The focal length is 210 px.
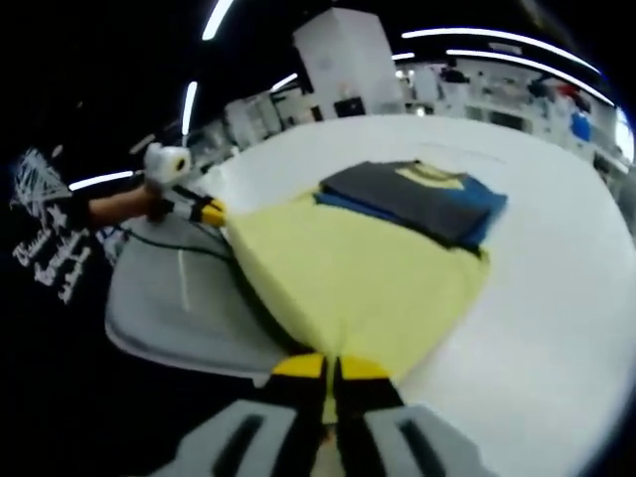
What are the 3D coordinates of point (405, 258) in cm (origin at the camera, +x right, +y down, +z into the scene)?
(7.7, 0.2, 19.2)

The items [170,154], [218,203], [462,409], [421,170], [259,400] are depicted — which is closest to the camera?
[259,400]

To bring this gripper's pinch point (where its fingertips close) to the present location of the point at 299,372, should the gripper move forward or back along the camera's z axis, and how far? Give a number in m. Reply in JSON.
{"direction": "back", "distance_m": 0.040}

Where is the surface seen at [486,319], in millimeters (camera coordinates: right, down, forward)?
(145, 56, 142)

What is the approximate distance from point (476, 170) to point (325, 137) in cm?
74.2

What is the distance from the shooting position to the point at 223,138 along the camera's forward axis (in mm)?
4613

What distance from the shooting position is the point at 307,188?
44.9 cm

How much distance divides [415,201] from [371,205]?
6.8 centimetres

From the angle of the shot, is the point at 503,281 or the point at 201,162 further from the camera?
the point at 201,162

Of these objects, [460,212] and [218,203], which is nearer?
[460,212]

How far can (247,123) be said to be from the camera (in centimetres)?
480.0

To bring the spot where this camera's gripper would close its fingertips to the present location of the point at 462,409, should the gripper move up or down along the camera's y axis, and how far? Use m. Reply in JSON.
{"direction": "down", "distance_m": 0.059}

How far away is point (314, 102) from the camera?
2.76m

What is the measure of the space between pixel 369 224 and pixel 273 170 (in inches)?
21.64

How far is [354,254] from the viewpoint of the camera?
20.7 cm

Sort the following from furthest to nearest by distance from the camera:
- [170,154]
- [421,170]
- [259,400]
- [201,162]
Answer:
[201,162]
[421,170]
[170,154]
[259,400]

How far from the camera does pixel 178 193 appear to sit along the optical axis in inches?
11.06

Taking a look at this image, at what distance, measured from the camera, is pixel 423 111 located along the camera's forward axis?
2667 mm

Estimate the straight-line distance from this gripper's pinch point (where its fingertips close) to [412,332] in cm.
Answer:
5.0

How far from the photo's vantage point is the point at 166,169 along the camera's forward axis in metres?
0.23

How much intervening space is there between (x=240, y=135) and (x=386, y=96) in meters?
4.47

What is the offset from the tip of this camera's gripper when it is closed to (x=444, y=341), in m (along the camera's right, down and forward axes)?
(0.088, 0.016, 0.018)

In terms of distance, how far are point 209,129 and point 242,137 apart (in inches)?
41.97

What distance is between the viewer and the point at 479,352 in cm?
12.6

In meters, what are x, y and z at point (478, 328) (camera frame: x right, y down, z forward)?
(0.134, 0.063, 0.140)

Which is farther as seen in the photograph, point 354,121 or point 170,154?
point 354,121

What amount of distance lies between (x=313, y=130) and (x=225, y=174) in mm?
650
